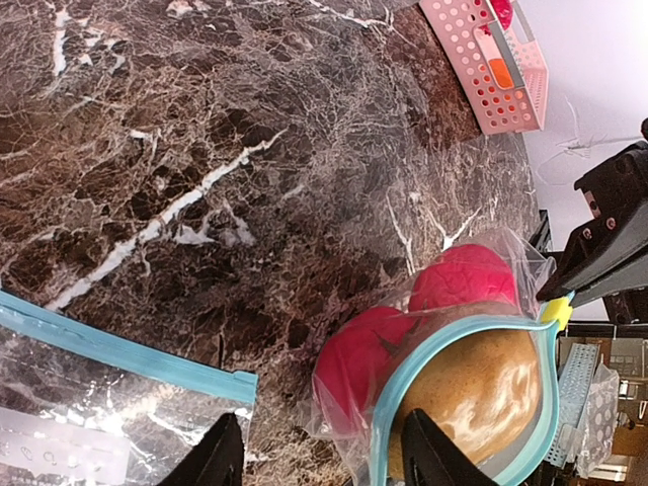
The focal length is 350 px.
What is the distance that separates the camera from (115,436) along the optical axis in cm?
12.4

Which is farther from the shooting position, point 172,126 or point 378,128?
point 378,128

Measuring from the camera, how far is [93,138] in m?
0.128

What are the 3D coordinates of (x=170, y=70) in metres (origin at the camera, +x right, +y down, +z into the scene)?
(-0.074, -0.089, 0.152)

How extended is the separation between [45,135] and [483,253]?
0.241 meters

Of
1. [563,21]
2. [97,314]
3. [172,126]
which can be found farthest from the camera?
[563,21]

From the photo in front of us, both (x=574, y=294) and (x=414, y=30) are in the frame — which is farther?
(x=414, y=30)

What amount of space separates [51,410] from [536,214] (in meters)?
0.716

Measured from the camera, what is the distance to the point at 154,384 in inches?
5.51

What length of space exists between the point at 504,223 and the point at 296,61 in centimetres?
36.8

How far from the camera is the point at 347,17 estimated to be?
245 millimetres

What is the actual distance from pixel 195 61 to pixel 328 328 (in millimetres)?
175

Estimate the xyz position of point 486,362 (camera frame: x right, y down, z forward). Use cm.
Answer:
(5.7, 3.9, 10.1)

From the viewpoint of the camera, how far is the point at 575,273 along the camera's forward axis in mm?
131

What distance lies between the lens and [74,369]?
4.60 inches

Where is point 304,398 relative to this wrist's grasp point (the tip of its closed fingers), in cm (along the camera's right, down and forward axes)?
(-0.9, 3.9, 10.3)

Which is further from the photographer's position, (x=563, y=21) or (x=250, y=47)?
(x=563, y=21)

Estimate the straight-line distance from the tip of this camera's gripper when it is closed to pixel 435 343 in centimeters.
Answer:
4.3

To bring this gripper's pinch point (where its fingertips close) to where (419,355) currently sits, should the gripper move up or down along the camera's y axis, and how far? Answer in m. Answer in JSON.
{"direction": "up", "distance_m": 0.020}

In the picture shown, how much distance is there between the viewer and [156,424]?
0.452ft

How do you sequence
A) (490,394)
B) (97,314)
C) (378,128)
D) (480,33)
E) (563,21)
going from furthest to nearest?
(563,21) > (480,33) > (378,128) > (97,314) > (490,394)

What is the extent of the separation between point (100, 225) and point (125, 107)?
0.185 ft

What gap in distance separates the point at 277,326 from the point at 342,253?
6.5 centimetres

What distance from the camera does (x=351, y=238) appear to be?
0.229m

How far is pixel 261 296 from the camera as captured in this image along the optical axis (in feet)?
0.599

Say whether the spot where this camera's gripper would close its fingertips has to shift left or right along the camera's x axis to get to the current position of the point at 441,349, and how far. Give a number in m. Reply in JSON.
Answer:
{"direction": "right", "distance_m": 0.039}

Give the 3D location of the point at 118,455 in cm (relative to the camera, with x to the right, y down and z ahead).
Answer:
(-9.1, 9.8, 12.3)
